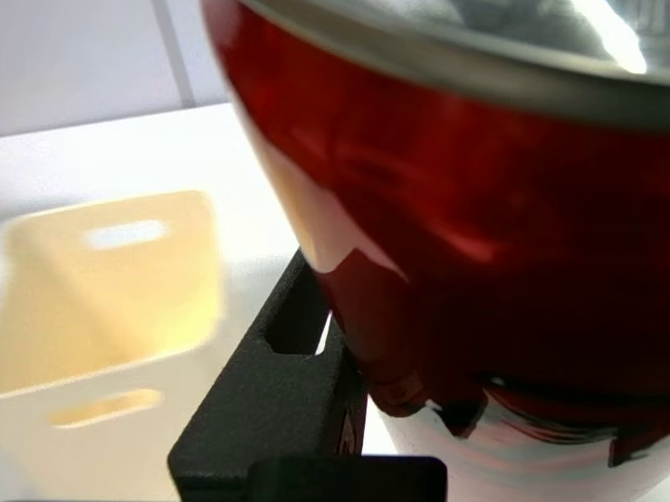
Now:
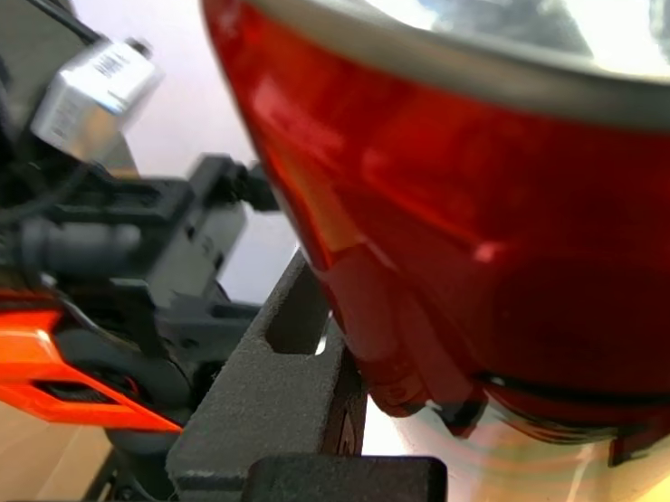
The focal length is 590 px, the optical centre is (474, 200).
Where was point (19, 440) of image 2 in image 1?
out of view
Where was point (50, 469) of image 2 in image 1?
out of view
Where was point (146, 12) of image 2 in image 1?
out of view
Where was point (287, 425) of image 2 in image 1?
on the gripper
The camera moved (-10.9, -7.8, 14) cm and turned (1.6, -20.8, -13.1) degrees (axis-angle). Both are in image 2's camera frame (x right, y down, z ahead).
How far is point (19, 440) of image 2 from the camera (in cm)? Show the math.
Same point in image 1: out of view, so can't triangulate
Depth: about 113.7 cm
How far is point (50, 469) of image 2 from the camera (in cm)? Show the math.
Same point in image 1: out of view, so can't triangulate
Depth: about 107.7 cm
